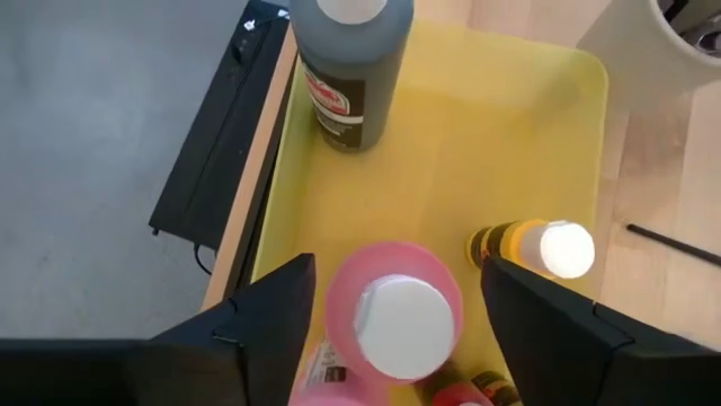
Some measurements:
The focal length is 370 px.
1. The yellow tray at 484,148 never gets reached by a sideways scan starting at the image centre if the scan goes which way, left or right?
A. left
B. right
A.
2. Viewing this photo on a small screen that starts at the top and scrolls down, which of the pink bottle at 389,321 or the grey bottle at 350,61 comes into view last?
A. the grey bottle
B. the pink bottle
B.
